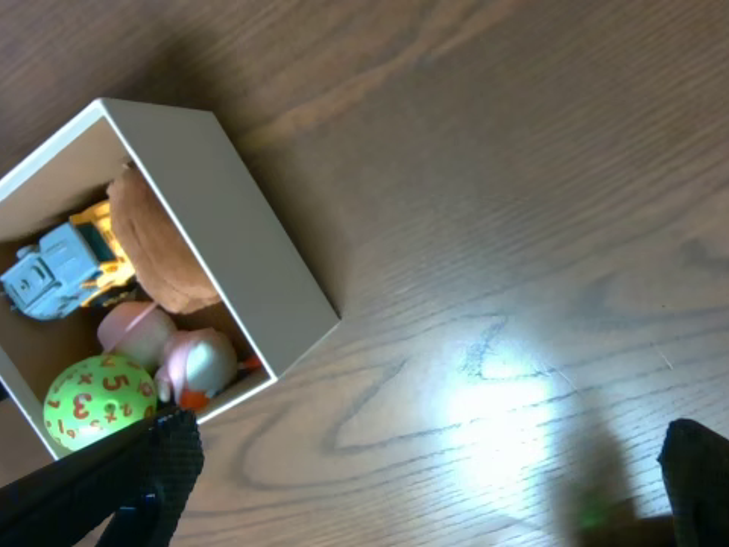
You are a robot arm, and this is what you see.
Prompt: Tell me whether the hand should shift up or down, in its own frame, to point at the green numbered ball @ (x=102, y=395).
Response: Down

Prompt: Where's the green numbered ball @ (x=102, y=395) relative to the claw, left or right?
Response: Left

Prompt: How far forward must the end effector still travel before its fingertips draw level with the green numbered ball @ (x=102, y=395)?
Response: 18.6 cm

